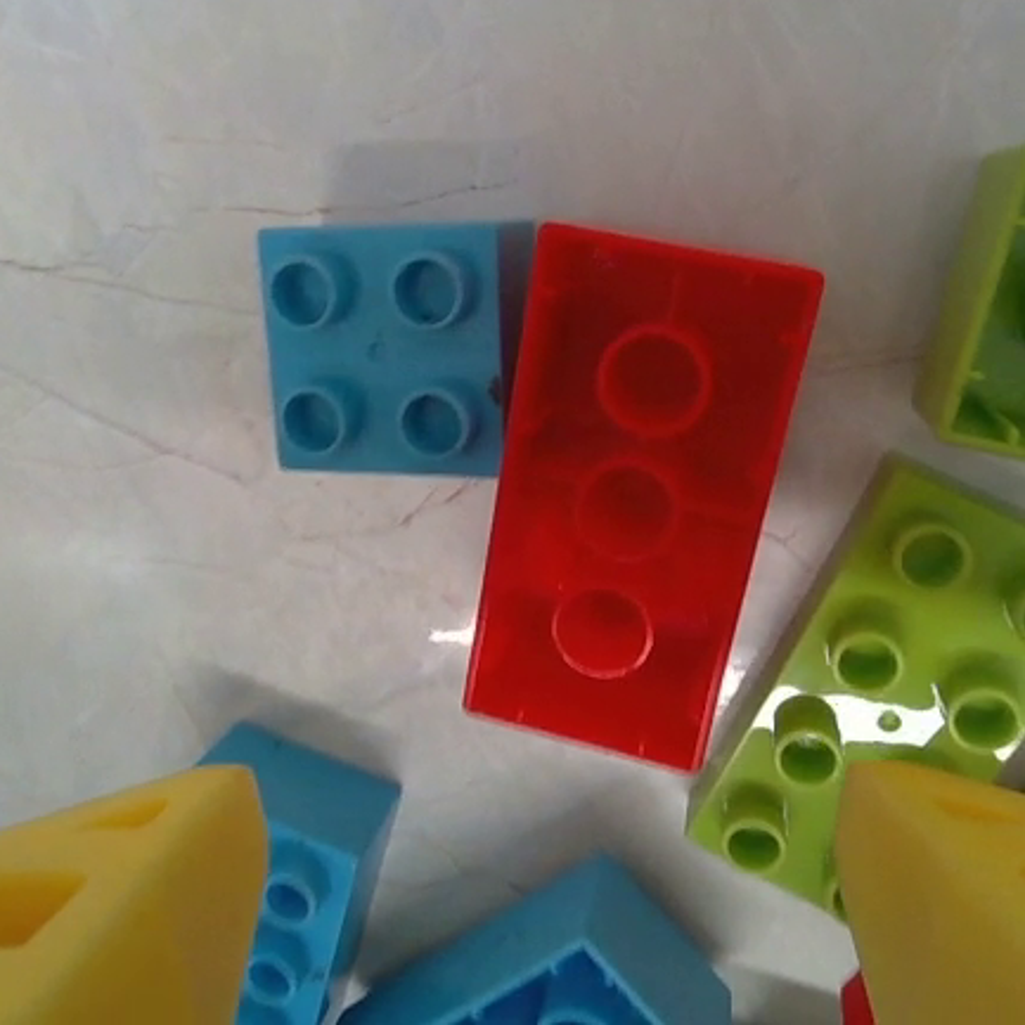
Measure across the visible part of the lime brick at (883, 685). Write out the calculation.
True size ~ 3.2 cm
Edges: (791, 627), (1005, 764)
Apparent size = sqrt((1005 - 791)**2 + (764 - 627)**2) = 254 px
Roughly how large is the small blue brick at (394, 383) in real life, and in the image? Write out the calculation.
True size ~ 3.1 cm
Edges: (394, 226), (394, 474)
Apparent size = 474 - 226 = 248 px
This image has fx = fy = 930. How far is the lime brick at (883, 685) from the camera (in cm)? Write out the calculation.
Distance = focal length * true size / apparent size = 930 * 3.2 / 254 = 11.7 cm
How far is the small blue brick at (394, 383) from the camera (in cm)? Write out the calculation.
Distance = focal length * true size / apparent size = 930 * 3.1 / 248 = 11.6 cm
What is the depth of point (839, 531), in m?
0.129
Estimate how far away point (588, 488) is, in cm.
11.3
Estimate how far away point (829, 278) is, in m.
0.121
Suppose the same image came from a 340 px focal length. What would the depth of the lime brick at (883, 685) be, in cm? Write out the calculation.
Distance = focal length * true size / apparent size = 340 * 3.2 / 254 = 4.3 cm
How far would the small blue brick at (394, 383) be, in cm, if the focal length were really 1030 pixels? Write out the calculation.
Distance = focal length * true size / apparent size = 1030 * 3.1 / 248 = 12.9 cm
